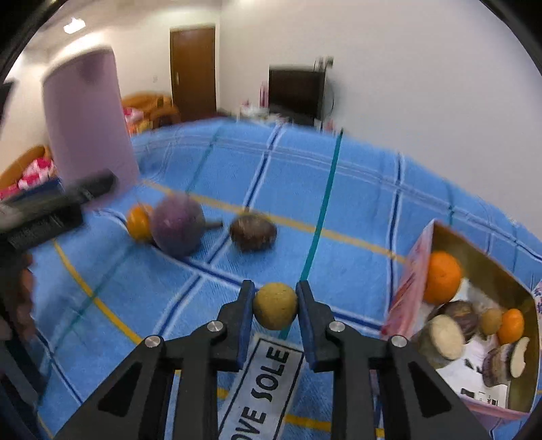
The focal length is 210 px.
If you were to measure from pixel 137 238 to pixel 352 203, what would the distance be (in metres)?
0.218

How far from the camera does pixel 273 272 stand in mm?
164

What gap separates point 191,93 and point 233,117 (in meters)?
1.190

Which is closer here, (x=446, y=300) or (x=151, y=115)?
(x=446, y=300)

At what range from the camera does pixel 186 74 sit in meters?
2.896

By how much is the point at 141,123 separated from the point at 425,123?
3.305 m

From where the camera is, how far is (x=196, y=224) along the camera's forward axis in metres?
0.159

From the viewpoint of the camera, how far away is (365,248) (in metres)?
0.185

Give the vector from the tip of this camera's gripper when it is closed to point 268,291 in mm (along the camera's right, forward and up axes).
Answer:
(-4, -22, 5)

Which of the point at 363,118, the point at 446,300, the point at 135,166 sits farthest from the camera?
the point at 363,118

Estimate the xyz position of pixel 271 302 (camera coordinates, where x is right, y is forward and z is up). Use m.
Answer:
(-0.001, 0.103, -0.036)

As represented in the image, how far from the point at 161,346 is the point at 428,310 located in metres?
0.191

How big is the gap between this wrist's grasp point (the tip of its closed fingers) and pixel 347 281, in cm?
6.6

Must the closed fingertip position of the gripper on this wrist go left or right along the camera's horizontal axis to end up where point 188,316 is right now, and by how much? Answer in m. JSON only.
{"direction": "left", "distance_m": 0.062}

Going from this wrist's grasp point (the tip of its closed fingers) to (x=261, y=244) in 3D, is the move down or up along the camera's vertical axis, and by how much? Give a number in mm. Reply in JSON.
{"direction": "up", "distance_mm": 27}

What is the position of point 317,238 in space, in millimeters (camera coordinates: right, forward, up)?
(41, 193, -5)

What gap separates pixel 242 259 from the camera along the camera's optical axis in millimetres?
173

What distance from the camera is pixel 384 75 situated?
88.6 cm

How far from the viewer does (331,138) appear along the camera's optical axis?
0.758ft

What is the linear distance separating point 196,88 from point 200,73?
1.043 ft

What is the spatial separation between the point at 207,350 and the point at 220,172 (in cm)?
21.3

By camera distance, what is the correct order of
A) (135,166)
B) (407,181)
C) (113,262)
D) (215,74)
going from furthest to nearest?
(215,74) → (135,166) → (407,181) → (113,262)

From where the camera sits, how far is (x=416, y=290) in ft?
0.347

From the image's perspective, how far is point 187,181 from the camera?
0.792ft

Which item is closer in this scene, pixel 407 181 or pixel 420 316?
pixel 420 316

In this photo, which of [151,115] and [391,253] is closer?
[391,253]

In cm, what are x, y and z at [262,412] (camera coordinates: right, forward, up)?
(-0.6, 8.7, -10.4)
